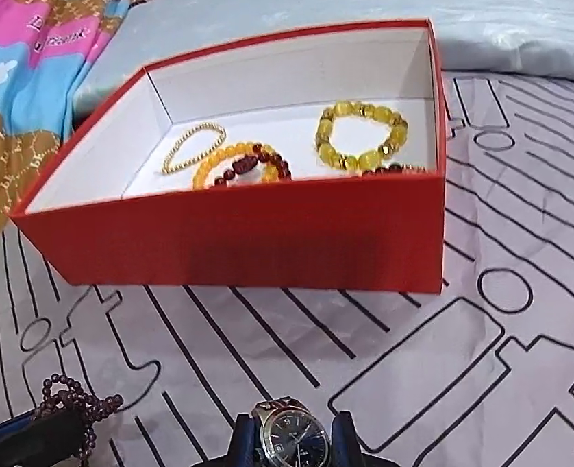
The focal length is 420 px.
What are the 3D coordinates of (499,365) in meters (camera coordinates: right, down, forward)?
(0.085, 0.049, 0.148)

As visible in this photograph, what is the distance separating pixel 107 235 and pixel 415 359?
0.156 metres

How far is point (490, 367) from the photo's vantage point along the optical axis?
149mm

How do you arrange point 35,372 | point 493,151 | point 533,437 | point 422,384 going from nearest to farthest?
point 533,437
point 422,384
point 35,372
point 493,151

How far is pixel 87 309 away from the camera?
23.3 centimetres

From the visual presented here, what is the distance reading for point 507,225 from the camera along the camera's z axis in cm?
19.6

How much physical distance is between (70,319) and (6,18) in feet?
1.909

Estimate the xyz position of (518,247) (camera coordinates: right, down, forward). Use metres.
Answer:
(0.111, 0.002, 0.185)

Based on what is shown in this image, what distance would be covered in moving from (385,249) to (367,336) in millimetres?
38

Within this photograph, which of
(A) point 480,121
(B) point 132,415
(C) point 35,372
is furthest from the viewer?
(A) point 480,121

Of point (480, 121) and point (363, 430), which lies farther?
point (480, 121)

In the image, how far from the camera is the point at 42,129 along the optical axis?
1.400 feet

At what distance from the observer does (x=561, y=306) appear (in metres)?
0.157

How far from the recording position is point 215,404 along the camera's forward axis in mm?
169

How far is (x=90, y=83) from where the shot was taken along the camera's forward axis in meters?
0.446

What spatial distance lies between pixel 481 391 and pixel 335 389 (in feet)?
0.194

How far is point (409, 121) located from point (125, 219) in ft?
0.640

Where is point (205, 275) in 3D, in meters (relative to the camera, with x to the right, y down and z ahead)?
(-0.041, 0.020, 0.210)

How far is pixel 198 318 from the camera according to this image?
8.05 inches

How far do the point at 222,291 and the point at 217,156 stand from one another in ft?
0.400

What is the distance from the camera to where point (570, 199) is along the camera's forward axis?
197 mm

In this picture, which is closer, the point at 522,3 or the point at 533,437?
the point at 533,437

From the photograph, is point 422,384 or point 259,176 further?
point 259,176
